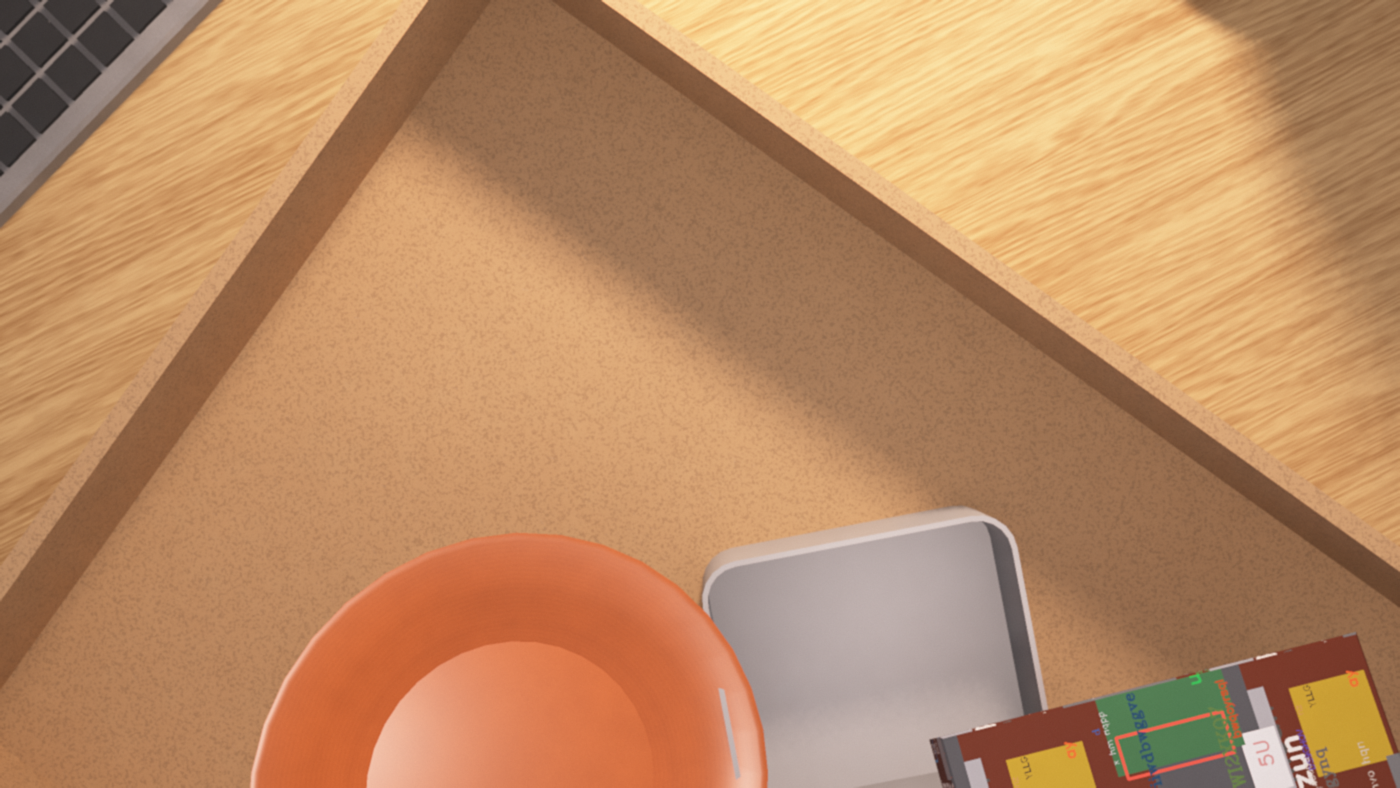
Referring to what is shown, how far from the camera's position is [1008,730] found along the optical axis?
539 mm

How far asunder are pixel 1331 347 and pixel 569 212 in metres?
0.323

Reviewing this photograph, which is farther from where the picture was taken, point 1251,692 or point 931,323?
point 931,323

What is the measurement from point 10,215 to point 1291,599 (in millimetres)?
555

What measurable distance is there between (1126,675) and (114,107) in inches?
18.95

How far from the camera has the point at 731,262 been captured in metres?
0.618

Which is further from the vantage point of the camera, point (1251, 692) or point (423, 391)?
point (423, 391)

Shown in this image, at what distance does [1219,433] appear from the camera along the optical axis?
54.6 cm

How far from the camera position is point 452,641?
1.813 feet

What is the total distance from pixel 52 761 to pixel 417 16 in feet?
1.127

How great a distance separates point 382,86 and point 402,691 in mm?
226

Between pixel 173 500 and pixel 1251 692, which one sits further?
pixel 173 500

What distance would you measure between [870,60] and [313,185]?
0.763 ft

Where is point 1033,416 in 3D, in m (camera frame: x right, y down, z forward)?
(0.139, 0.009, 0.618)

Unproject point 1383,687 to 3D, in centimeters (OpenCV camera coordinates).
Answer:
(28.5, 12.2, 61.9)

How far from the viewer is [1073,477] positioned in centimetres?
61.8

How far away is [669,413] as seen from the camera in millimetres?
618

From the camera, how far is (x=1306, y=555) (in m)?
0.619

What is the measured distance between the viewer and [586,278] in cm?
61.8

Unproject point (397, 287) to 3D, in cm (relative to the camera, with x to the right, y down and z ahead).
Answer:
(-12.6, -4.4, 61.8)

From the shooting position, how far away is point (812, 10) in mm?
620
